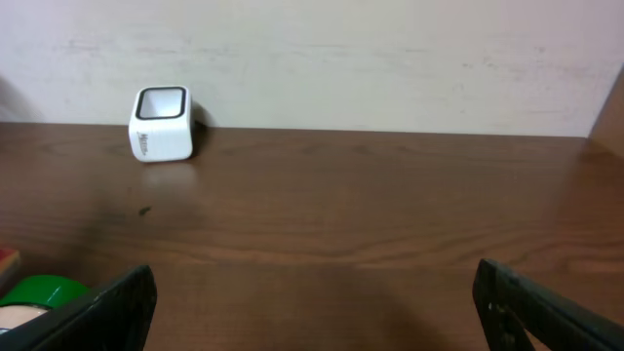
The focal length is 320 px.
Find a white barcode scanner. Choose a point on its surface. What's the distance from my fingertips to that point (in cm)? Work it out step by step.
Where the fingertips would meet: pixel (308, 290), depth ≈ 9.5 cm
White barcode scanner: pixel (161, 120), depth ≈ 47.1 cm
Forward = object depth - fingertip depth = 47.1 - 9.5 = 37.6 cm
Right of the fingertips ≈ -22.1 cm
Down from the fingertips ≈ -11.5 cm
Distance = √(forward² + right² + down²) = √(37.6² + (-22.1)² + (-11.5)²) = 45.1 cm
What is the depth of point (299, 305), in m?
0.277
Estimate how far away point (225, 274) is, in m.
0.306
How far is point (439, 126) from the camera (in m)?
0.607
